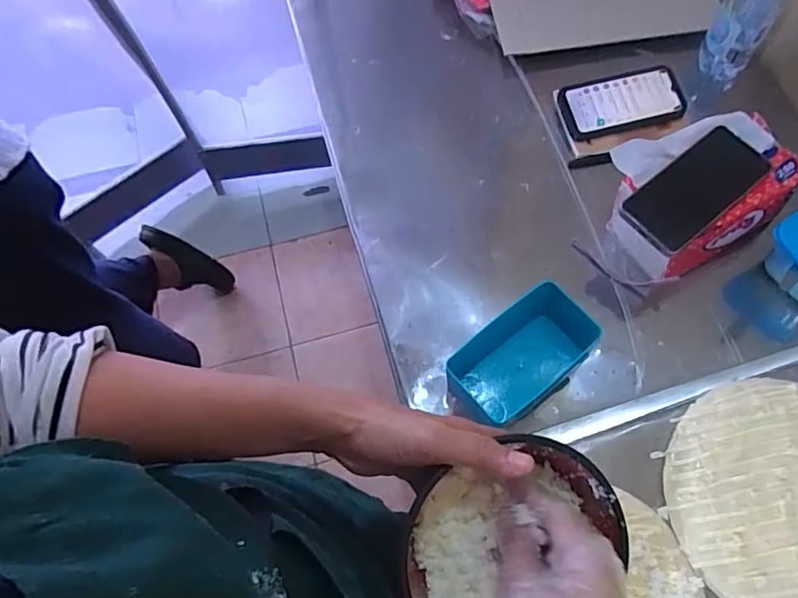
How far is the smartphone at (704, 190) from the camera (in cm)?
58.3
